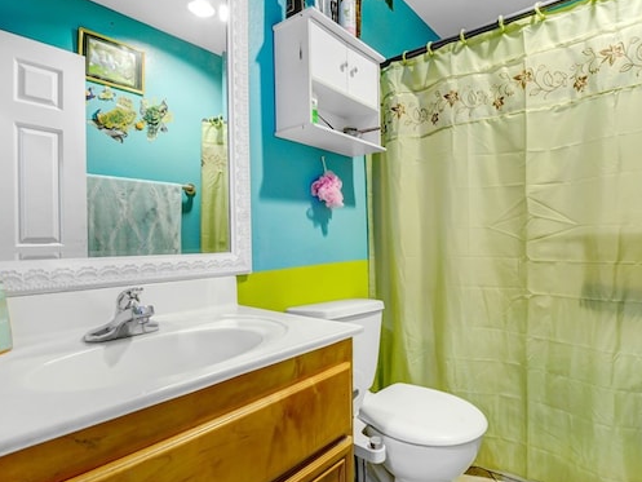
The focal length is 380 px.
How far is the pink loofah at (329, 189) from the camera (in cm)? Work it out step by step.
Edges: (330, 170), (330, 208)
True span ≈ 15.6 cm
Apparent span = 208 - 170 = 38 px
Depth = focal length · true span / apparent span = 380 · 15.6 / 38 = 156.0 cm
